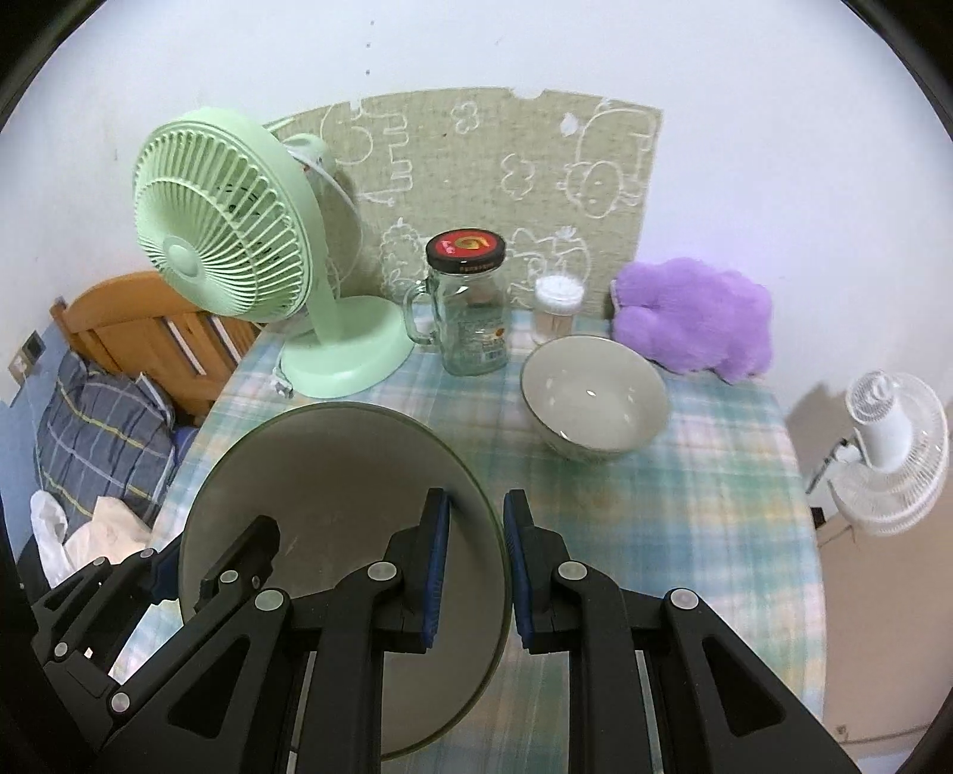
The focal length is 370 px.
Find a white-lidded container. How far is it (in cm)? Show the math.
Position in the image: (557, 296)
Opposite edges: (534, 307), (579, 310)
Size in the image = sqrt((579 - 534)**2 + (310 - 307)**2) = 45 px
True size ~ 4.7 cm
Depth = focal length * true size / size in the image = 370 * 4.7 / 45 = 38.6 cm
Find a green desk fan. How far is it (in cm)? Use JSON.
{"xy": [230, 224], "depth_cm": 17.7}
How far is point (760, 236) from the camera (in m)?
0.31
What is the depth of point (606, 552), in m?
0.27
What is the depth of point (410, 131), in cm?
30.4
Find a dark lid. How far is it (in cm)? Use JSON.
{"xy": [461, 251], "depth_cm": 29.4}
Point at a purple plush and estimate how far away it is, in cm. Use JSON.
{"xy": [686, 315], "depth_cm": 34.4}
